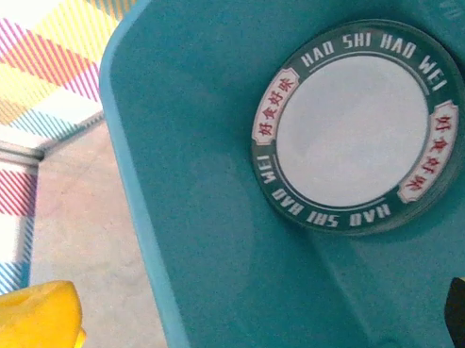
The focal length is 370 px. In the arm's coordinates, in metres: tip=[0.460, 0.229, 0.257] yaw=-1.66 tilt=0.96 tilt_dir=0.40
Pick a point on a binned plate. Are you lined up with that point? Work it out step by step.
Binned plate: at (360, 127)
Going straight down, the gripper lands at: (439, 292)
Error right in the picture ≈ -0.035 m
Error up in the picture ≈ 0.132 m
Picture right, in the arm's axes = (cos(yaw), sin(yaw)) = (cos(-1.66), sin(-1.66)) = (-0.089, -0.996)
Picture up, in the arm's axes = (-sin(yaw), cos(yaw)) = (0.996, -0.089)
Move = error right * picture right + error up * picture up = -0.035 * (-0.089, -0.996) + 0.132 * (0.996, -0.089) = (0.135, 0.023) m
Target = tip + move = (0.460, 0.229) + (0.135, 0.023) = (0.595, 0.252) m
Length of the move = sqrt(0.135^2 + 0.023^2) = 0.137 m
Lined up (within 0.02 m)? 0.137 >= 0.02, so no
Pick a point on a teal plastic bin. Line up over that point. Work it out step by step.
Teal plastic bin: at (266, 300)
Going straight down, the gripper lands at: (439, 292)
Error right in the picture ≈ -0.089 m
Error up in the picture ≈ -0.003 m
Picture right, in the arm's axes = (cos(yaw), sin(yaw)) = (cos(-1.66), sin(-1.66)) = (-0.089, -0.996)
Picture up, in the arm's axes = (-sin(yaw), cos(yaw)) = (0.996, -0.089)
Move = error right * picture right + error up * picture up = -0.089 * (-0.089, -0.996) + (-0.003) * (0.996, -0.089) = (0.005, 0.089) m
Target = tip + move = (0.460, 0.229) + (0.005, 0.089) = (0.465, 0.318) m
Length of the move = sqrt(0.005^2 + 0.089^2) = 0.089 m
Lined up to begin with (within 0.02 m)? 0.089 >= 0.02, so no
